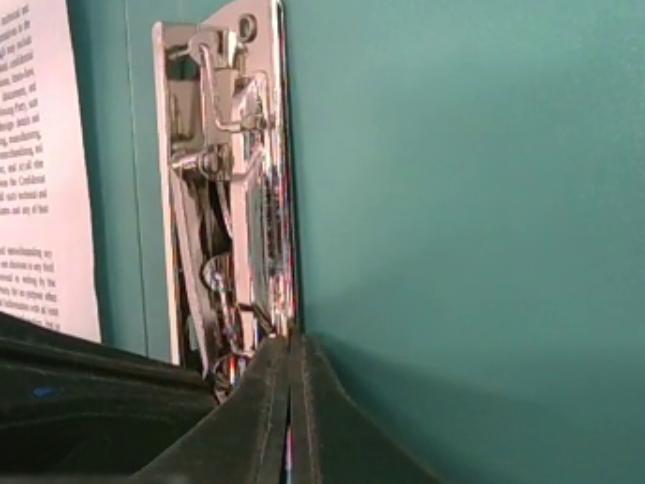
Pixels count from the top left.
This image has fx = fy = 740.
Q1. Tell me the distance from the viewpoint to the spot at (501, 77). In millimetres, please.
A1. approx. 110 mm

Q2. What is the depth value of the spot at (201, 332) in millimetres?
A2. approx. 154 mm

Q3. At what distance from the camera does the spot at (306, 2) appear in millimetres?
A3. approx. 130 mm

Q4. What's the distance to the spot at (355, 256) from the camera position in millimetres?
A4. approx. 129 mm

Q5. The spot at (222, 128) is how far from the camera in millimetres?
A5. approx. 144 mm

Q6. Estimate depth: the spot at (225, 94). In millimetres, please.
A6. approx. 143 mm

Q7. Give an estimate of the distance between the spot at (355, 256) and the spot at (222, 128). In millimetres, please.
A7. approx. 38 mm

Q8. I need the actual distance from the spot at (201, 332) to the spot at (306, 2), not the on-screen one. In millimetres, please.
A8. approx. 69 mm

